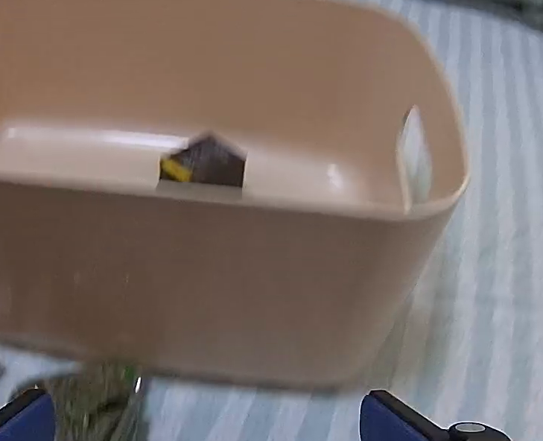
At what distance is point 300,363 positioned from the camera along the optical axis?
0.220 meters

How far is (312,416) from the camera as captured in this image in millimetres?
238

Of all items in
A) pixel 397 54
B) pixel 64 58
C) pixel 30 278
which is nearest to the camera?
pixel 30 278

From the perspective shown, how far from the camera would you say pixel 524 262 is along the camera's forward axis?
325 mm

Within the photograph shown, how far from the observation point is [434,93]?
249 mm

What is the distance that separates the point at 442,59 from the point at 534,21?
0.888 feet

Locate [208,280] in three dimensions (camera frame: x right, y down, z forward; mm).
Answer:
(-21, 20, 184)

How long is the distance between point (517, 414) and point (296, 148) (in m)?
0.213

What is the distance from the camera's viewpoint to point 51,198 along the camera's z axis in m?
0.161

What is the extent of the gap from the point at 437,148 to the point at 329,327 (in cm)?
8.9

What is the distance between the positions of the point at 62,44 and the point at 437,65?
9.20 inches

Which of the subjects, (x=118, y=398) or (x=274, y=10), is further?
(x=274, y=10)

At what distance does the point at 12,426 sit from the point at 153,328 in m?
0.112

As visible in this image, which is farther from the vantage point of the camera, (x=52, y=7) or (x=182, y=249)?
(x=52, y=7)

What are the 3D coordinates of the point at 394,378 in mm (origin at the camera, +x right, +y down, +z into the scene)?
(61, 75, 258)

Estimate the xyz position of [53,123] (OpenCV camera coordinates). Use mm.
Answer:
(-152, -71, 367)

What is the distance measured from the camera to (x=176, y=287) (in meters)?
0.187

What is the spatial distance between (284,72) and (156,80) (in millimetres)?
83

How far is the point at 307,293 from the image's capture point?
0.613 ft

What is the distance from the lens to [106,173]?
13.49 inches

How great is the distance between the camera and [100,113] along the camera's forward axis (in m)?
0.364

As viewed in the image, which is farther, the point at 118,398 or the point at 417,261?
the point at 118,398

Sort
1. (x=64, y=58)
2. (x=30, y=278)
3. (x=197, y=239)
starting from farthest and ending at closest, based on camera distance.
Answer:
(x=64, y=58) → (x=30, y=278) → (x=197, y=239)
